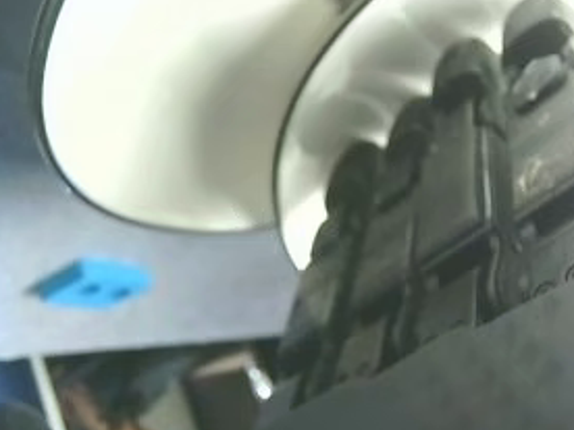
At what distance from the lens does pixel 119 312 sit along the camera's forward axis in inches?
13.37

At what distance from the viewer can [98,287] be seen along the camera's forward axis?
280mm

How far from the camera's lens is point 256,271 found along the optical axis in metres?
0.37

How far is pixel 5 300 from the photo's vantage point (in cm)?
27.2
